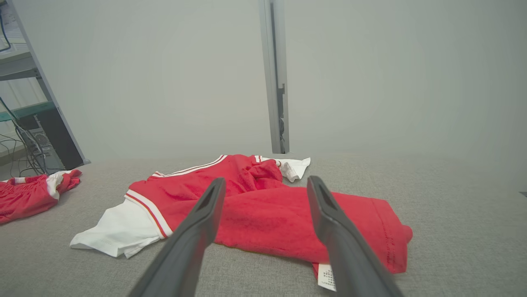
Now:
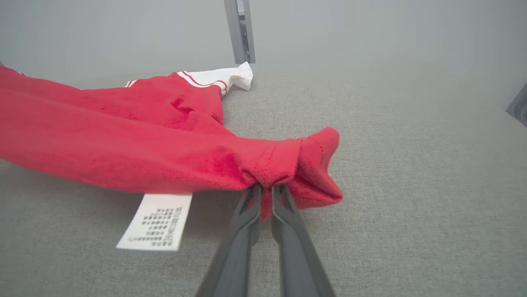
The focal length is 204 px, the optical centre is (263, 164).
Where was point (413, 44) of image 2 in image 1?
[431, 136]
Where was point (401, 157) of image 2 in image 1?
[459, 256]
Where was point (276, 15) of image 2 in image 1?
[309, 114]
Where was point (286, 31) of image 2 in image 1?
[317, 125]
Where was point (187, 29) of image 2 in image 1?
[235, 121]
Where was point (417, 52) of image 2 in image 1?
[436, 142]
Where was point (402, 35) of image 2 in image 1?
[420, 129]
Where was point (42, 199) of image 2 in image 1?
[134, 277]
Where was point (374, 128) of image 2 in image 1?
[426, 226]
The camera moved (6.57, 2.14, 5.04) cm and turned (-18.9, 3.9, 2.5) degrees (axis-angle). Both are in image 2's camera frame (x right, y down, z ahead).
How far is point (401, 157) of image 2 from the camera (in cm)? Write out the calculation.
In image 1: (459, 256)
Lens distortion: too large to triangulate
Depth ≈ 19.4 cm
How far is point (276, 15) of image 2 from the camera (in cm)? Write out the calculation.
In image 1: (309, 114)
Lens distortion: small
Without the rotation = (309, 114) rotated by (18.9, -3.9, -2.5) degrees = (296, 32)
Disparity in x = 296 - 276 = 20 px
Pixels from centre = 296 - 263 = 33 px
Depth = (focal length × move right - pixels from centre × move ahead) / disparity = (204 × 6.57 - 33 × 5.04) / 20 = (1340.28 - 166.32) / 20 = 1173.96 / 20 = 58.7 cm
